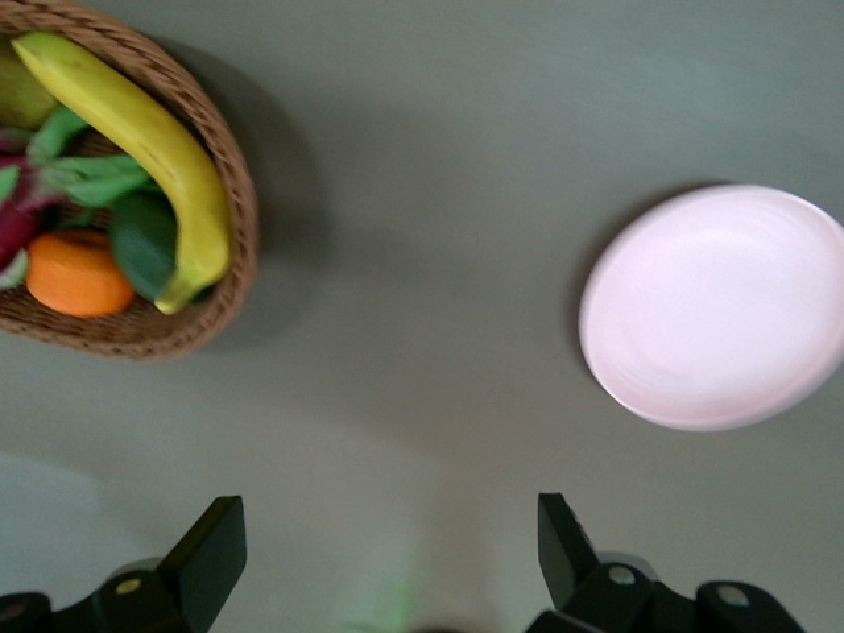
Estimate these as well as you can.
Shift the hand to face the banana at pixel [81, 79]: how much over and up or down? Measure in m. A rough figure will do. 0.20 m left, 0.19 m up
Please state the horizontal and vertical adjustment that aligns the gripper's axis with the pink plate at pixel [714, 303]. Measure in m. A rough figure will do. 0.24 m right, 0.04 m up
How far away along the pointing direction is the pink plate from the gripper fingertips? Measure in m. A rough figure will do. 0.24 m
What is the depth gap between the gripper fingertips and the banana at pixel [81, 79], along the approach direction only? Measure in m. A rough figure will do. 0.18 m
